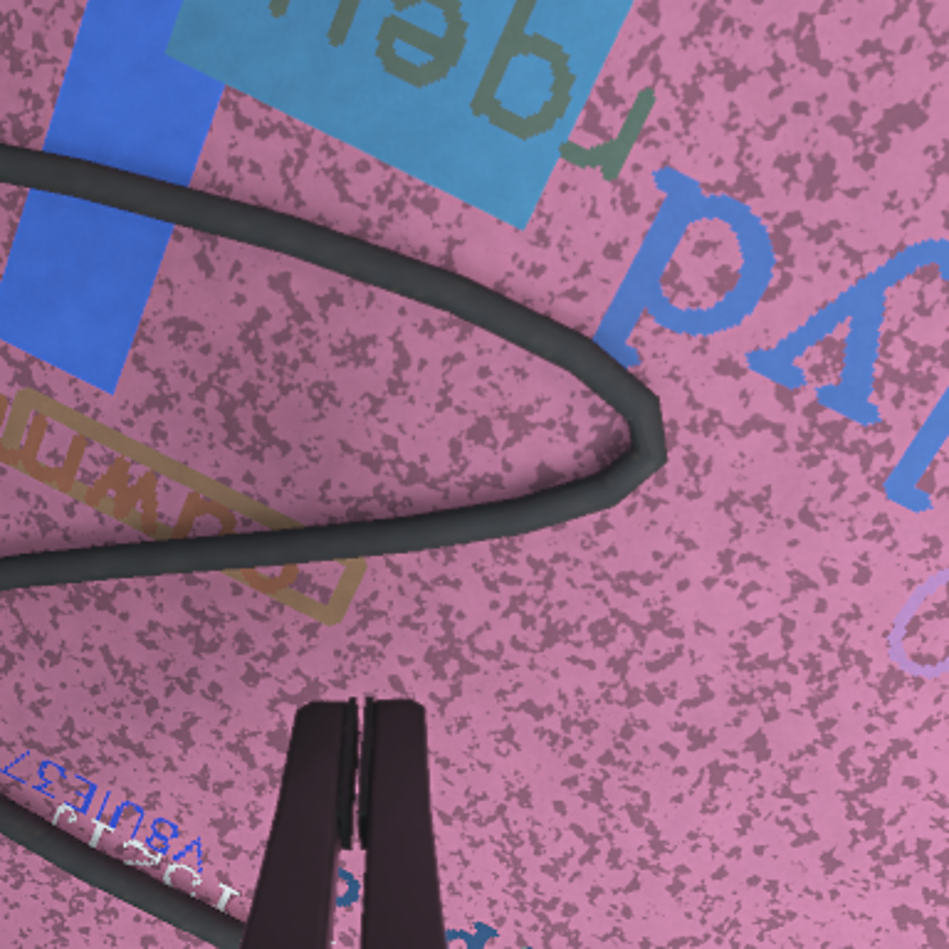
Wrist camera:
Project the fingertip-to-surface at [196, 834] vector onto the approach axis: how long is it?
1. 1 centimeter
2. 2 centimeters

2.

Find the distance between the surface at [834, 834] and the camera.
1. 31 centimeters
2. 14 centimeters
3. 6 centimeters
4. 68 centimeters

2.

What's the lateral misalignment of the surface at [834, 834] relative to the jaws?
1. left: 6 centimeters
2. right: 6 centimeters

2.

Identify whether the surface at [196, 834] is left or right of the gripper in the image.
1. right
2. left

2.

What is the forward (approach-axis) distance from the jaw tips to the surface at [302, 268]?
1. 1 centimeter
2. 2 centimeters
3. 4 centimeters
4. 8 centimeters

3.

